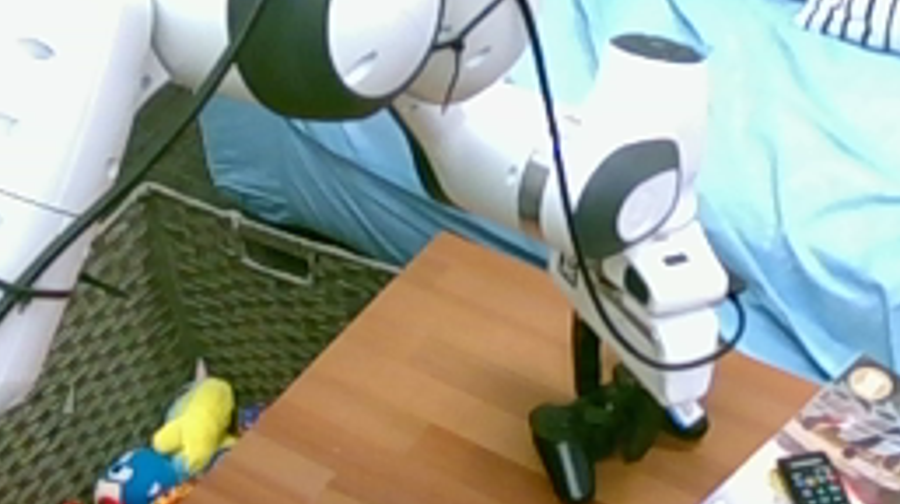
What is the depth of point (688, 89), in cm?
99.9
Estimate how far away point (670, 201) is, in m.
1.00
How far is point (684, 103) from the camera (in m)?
1.00
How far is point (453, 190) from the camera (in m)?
1.01
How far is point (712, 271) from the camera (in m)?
1.06
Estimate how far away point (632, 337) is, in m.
1.12
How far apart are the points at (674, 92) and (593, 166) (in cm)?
9.1
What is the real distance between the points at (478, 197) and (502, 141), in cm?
4.4
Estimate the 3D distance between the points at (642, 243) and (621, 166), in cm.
6.2
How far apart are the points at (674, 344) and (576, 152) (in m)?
0.18
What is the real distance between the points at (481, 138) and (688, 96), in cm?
14.9
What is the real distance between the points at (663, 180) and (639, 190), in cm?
2.9
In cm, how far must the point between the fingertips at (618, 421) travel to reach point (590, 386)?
4.2
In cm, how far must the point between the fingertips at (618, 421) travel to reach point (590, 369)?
5.1
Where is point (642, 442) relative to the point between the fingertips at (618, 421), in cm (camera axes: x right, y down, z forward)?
1.7, 1.5, -4.9
